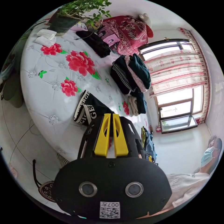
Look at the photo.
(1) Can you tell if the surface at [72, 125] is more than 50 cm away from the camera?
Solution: nope
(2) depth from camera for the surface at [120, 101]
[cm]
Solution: 71.5 cm
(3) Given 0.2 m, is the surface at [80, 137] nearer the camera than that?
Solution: nope
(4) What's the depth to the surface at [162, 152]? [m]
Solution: 1.882 m
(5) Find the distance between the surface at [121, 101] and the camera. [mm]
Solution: 735 mm
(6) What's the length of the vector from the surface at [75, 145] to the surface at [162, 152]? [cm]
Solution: 306.3 cm
